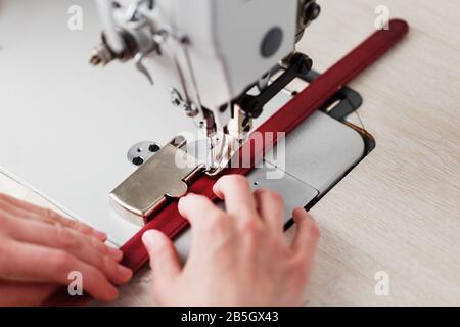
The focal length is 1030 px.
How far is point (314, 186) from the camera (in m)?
0.63
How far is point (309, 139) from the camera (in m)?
0.66
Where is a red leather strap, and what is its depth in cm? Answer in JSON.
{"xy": [276, 124], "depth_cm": 66.4}
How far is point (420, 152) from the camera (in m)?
0.66
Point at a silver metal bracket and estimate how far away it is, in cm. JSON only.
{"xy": [155, 182], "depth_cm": 62.3}
